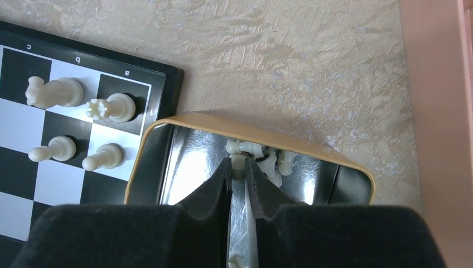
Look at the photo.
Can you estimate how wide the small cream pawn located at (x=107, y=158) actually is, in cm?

1.3 centimeters.

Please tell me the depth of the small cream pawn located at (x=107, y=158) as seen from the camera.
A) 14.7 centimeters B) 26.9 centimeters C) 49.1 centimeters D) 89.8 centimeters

A

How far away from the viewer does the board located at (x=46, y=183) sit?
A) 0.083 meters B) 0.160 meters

B

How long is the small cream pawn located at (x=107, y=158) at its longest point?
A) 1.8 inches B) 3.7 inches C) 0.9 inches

C

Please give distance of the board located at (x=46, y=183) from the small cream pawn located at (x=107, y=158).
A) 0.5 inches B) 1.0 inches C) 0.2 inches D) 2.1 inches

D

